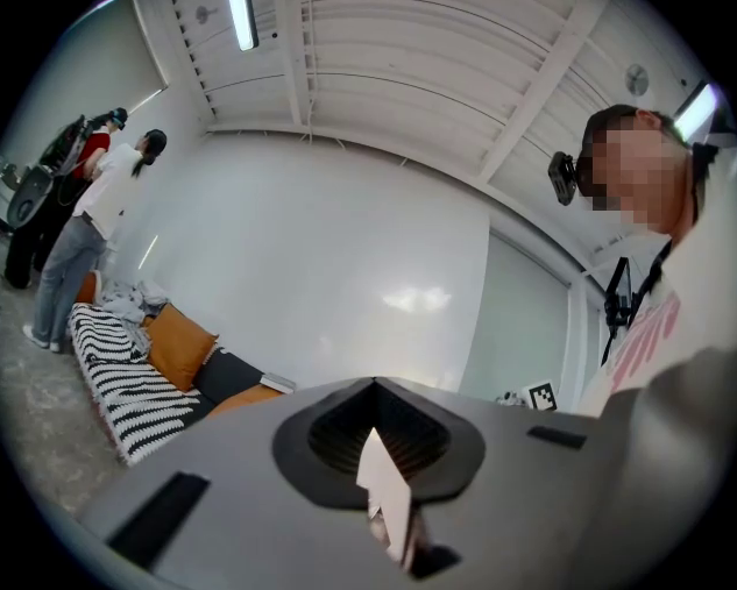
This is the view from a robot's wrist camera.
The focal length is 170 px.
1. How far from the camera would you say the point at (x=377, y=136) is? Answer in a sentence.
The distance from the camera to the point at (x=377, y=136) comes out to 124.4cm.
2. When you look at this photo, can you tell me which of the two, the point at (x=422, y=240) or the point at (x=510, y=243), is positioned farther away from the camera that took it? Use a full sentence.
Of the two, the point at (x=422, y=240) and the point at (x=510, y=243), the farther is the point at (x=510, y=243).
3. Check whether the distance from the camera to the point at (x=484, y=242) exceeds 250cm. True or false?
false
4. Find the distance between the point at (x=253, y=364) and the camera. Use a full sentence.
The distance between the lens and the point at (x=253, y=364) is 88.5cm.
